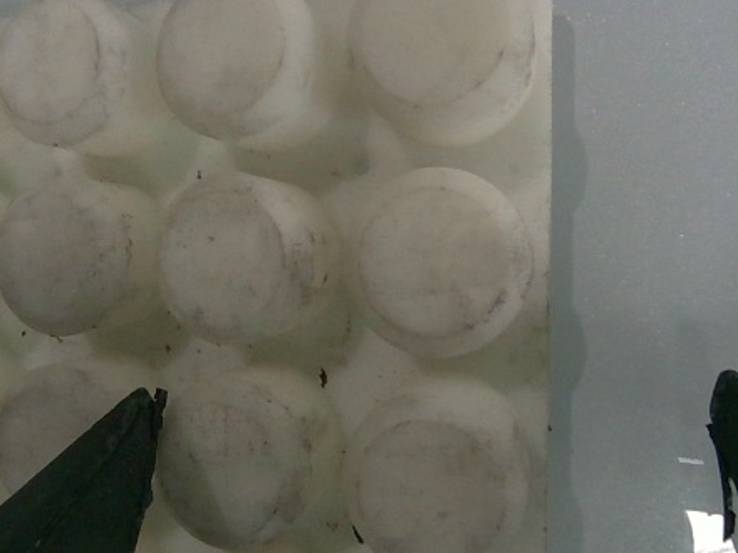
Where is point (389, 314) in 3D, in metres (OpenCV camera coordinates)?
(0.003, 0.005, 0.093)

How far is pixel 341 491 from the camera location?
0.107 metres

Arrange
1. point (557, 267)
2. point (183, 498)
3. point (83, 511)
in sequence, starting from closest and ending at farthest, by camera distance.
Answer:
point (83, 511) → point (183, 498) → point (557, 267)

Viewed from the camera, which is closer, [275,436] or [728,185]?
[275,436]

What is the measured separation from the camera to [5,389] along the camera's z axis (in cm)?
11.9

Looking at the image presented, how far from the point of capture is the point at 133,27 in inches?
4.16

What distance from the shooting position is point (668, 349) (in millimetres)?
120

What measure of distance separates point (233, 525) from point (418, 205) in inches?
2.07

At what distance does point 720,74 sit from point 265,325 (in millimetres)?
89

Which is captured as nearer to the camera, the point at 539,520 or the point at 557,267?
the point at 539,520

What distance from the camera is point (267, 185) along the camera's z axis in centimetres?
9.9

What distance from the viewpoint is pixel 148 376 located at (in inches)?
4.36

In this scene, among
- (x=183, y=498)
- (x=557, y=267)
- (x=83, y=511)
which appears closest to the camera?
(x=83, y=511)

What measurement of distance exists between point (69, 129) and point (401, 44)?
0.181 feet

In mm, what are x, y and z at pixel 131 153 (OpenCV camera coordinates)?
(-42, -22, 115)

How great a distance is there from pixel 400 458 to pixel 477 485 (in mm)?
11

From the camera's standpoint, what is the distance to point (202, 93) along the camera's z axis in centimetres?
9.8

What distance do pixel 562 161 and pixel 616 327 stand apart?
1.25 inches

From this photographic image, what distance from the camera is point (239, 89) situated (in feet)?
0.315

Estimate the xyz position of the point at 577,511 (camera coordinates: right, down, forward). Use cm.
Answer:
(3.8, 4.3, 12.5)

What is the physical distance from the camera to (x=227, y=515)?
0.318 ft

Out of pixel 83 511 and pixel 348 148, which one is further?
pixel 348 148

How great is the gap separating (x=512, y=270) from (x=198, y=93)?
5.3cm
